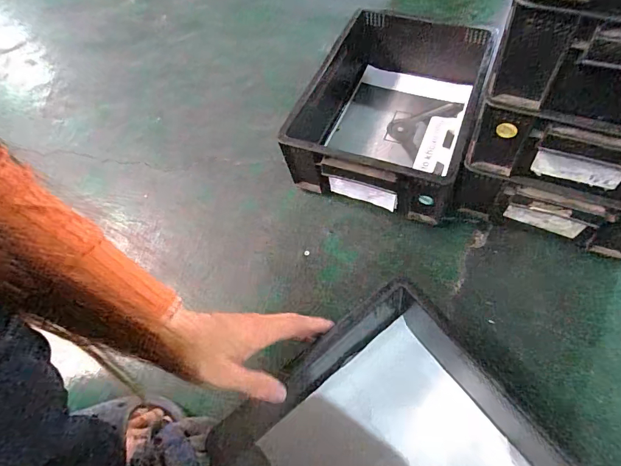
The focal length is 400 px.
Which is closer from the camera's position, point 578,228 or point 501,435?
point 501,435

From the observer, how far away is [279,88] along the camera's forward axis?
808mm

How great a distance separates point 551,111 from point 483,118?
0.070 meters

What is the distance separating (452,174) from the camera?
46.5 cm

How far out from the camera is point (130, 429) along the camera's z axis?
19.06 inches

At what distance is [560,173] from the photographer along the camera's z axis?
0.430m

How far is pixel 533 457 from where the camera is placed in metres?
0.409

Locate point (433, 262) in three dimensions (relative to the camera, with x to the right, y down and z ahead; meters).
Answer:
(0.175, 0.041, 0.548)

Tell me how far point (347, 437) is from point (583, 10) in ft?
1.531

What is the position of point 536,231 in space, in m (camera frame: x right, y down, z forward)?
(0.330, -0.003, 0.546)

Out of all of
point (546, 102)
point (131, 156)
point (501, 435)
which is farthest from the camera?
point (131, 156)

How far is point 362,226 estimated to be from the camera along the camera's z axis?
0.594 m

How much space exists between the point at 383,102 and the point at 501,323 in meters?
0.434

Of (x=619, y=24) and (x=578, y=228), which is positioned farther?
(x=578, y=228)

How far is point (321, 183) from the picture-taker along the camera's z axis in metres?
0.620

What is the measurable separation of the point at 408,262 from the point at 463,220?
10.7 cm

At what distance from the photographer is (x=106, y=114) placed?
2.743ft

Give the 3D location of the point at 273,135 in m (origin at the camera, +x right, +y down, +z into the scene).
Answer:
(-0.060, -0.171, 0.695)

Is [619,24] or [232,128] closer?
[619,24]

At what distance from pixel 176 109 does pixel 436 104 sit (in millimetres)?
508

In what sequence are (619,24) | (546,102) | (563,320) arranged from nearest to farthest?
(619,24) → (546,102) → (563,320)

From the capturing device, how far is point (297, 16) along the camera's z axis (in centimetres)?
96.0

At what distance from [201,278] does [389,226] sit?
0.913 feet
